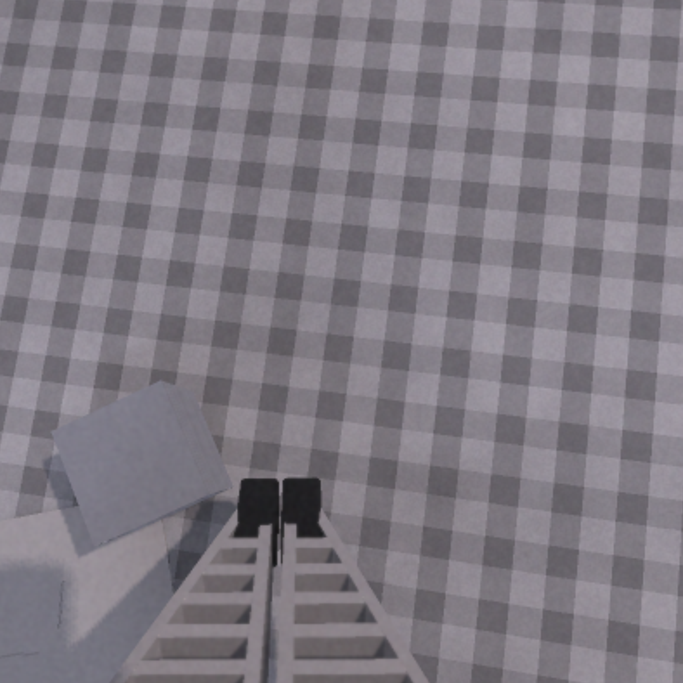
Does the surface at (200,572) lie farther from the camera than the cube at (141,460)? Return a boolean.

false

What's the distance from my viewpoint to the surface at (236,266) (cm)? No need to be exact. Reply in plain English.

About 18 cm from the camera.

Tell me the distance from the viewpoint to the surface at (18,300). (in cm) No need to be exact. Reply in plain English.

Approximately 18 cm.

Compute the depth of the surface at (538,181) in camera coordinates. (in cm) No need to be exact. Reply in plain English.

Estimated at 18 cm.

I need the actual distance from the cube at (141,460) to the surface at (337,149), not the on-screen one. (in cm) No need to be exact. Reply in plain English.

It comes to 10 cm.

